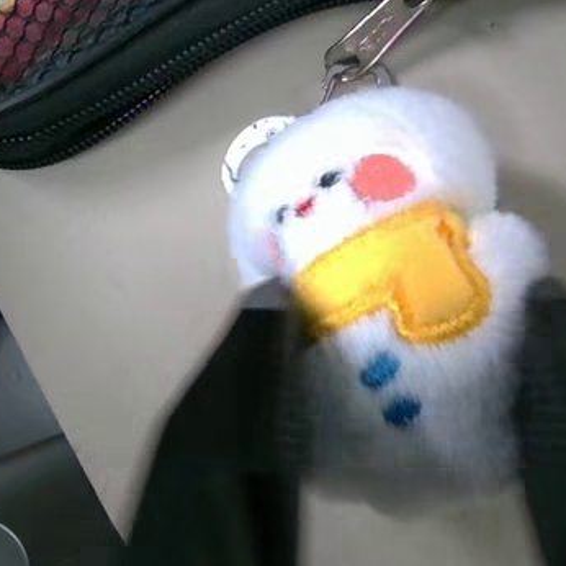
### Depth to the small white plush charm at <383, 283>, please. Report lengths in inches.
3.2 in

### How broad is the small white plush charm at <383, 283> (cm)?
3.5 cm

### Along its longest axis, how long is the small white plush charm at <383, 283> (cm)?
5.8 cm

